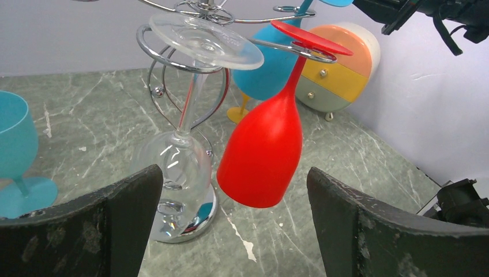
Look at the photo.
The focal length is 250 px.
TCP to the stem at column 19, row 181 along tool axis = 0.090 m
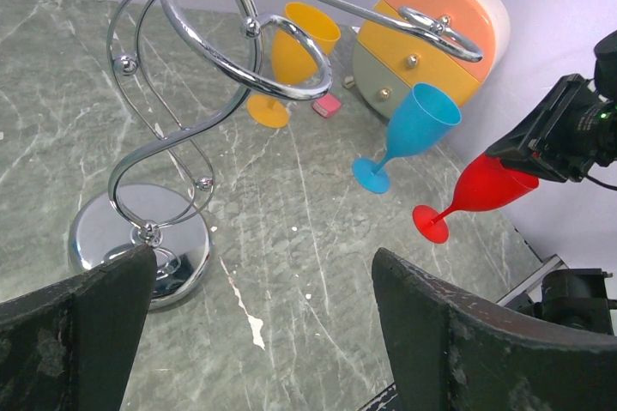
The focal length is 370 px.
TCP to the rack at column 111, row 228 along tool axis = 0.140 m
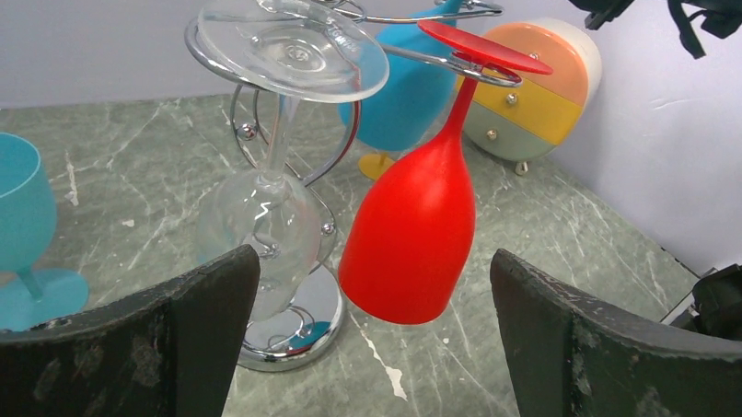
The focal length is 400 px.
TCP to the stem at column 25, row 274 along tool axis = 0.087 m
